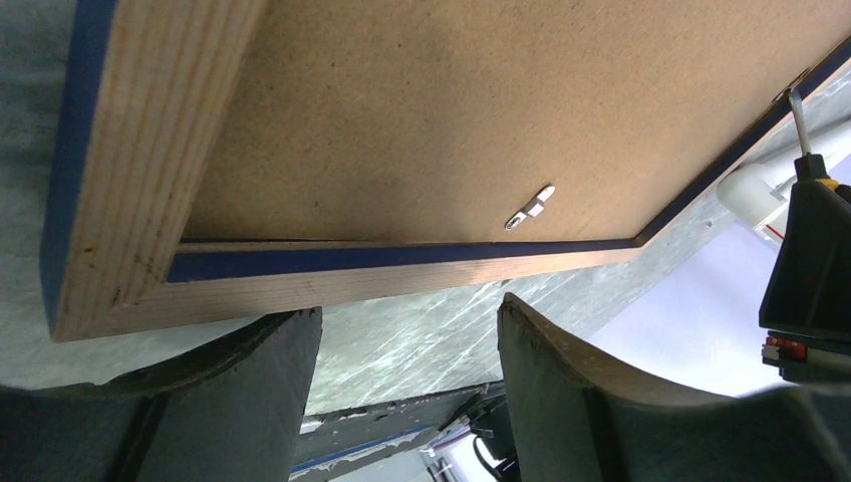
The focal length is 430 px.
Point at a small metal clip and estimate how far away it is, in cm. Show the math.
Position in the image: (533, 208)
Opposite edges: (509, 230), (554, 188)
Span in pixels = sqrt((554 - 509)^2 + (230 - 188)^2) = 62 px
Physical span ≈ 2.5 cm
Distance = focal length * physical span / span in pixels = 430 * 2.5 / 62 = 17.3 cm
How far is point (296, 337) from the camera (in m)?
0.119
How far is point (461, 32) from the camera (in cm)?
9.4
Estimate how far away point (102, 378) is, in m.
0.120
